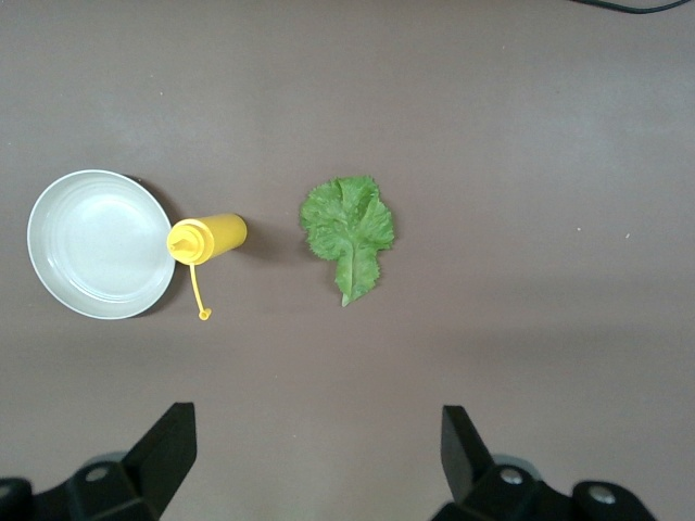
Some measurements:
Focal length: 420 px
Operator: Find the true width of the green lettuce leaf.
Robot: approx. 11.1 centimeters
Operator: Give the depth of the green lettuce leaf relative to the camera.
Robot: approx. 54.1 centimeters
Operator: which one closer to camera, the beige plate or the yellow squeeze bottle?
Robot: the yellow squeeze bottle
